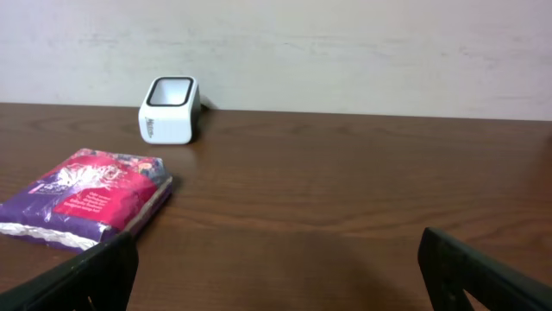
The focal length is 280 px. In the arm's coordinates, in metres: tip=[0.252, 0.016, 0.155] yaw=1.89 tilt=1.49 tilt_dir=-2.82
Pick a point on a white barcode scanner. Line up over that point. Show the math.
White barcode scanner: at (171, 104)
Going straight down, the gripper lands: below the picture
Gap right in the picture ~ -0.174 m
Gap up in the picture ~ 0.378 m
Picture right, in the arm's axes = (cos(yaw), sin(yaw)) = (cos(1.89), sin(1.89)) = (-0.314, 0.949)
Picture up, in the arm's axes = (-sin(yaw), cos(yaw)) = (-0.949, -0.314)
Move = gap right * picture right + gap up * picture up = -0.174 * (-0.314, 0.949) + 0.378 * (-0.949, -0.314) = (-0.304, -0.284) m
New position = tip + move = (0.252, 0.016) + (-0.304, -0.284) = (-0.052, -0.268) m
Distance to move = sqrt((-0.304)**2 + (-0.284)**2) = 0.416 m
Already lined up (within 0.02 m)? 0.416 >= 0.02, so no
